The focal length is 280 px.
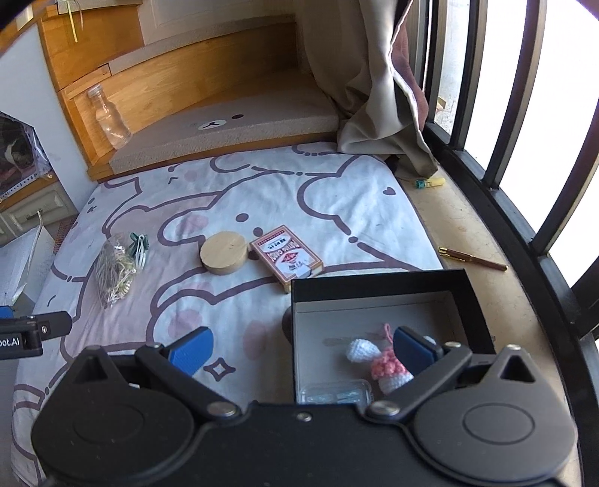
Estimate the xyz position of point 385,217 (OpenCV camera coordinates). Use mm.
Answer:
(124, -66, 420)

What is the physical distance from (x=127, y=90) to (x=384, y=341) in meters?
0.772

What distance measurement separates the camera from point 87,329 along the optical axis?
0.306 m

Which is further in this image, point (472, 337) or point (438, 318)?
point (438, 318)

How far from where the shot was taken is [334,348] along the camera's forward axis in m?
0.287

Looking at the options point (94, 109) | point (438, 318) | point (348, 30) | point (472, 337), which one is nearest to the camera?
point (472, 337)

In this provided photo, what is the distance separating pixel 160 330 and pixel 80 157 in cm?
55.2

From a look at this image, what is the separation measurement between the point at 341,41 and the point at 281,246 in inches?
19.72

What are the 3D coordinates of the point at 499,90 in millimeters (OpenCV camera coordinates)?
(310, -270, 301)

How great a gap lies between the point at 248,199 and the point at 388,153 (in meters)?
0.308

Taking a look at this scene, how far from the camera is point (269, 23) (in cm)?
66.7

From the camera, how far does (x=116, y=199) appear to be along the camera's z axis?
0.504 m

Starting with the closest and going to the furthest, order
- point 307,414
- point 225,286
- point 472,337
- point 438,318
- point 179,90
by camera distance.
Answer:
1. point 307,414
2. point 472,337
3. point 438,318
4. point 225,286
5. point 179,90

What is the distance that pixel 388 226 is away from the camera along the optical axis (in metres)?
0.406

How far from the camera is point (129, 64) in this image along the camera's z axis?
0.447 m

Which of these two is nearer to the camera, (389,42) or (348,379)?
(348,379)

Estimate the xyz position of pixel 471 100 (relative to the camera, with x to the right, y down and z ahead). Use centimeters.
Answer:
(29.4, -28.2, 37.0)

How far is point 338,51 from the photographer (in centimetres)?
51.6

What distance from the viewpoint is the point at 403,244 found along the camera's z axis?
385mm

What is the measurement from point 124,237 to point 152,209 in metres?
0.096

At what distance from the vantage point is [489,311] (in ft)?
1.185

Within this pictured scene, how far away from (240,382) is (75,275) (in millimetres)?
372
